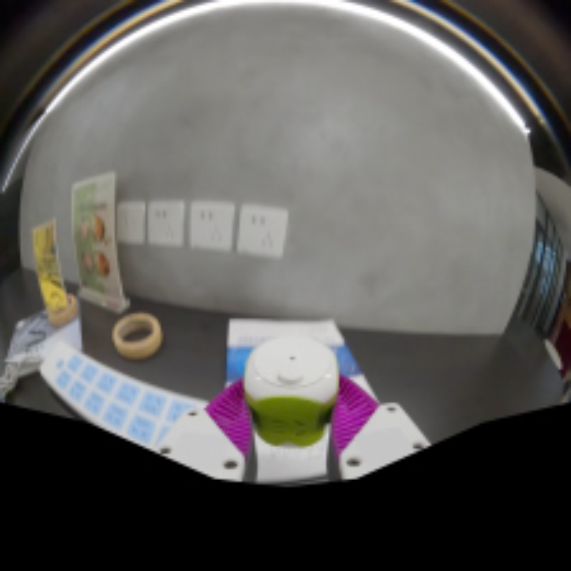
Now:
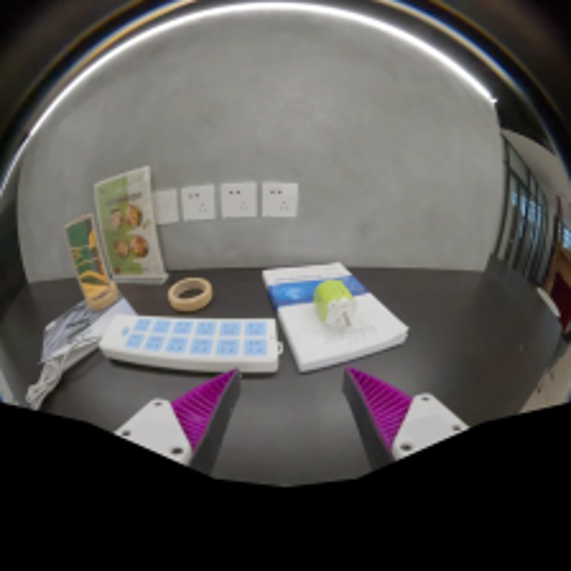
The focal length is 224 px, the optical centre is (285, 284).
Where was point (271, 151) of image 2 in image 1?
[258, 166]
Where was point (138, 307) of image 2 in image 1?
[85, 336]
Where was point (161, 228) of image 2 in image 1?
[125, 247]
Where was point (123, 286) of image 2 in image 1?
[85, 304]
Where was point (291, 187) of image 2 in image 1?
[279, 217]
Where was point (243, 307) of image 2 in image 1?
[189, 368]
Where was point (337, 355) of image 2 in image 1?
[285, 474]
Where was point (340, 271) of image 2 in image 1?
[330, 335]
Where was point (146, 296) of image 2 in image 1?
[97, 325]
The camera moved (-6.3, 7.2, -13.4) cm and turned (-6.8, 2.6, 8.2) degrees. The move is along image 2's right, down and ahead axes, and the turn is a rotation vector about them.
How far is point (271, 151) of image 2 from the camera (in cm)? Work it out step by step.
In image 1: (258, 166)
Lens distortion: too large to triangulate
Estimated depth: about 46.2 cm
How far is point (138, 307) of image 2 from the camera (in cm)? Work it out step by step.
In image 1: (85, 336)
Lens distortion: too large to triangulate
Estimated depth: about 43.8 cm
